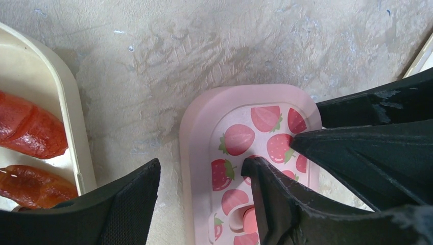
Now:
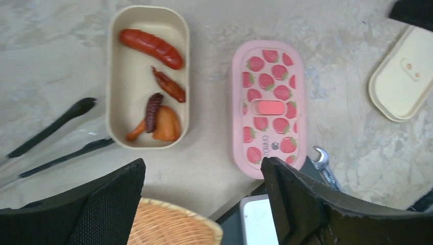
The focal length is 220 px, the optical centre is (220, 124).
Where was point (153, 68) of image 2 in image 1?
out of view
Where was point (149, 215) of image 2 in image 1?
out of view
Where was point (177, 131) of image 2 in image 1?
out of view
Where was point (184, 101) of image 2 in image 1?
hidden
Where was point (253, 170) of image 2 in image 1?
out of view
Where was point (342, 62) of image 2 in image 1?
[354, 82]
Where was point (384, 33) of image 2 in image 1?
[410, 30]
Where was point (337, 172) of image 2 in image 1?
hidden
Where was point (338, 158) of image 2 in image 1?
hidden
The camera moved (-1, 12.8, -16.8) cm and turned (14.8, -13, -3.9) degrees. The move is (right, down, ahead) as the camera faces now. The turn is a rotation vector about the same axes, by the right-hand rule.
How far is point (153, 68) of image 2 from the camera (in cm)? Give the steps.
Match in image 1: out of view, so can't triangulate
Estimated depth: about 30.2 cm
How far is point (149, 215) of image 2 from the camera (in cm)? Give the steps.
Match in image 1: out of view, so can't triangulate
Estimated depth: about 29.1 cm
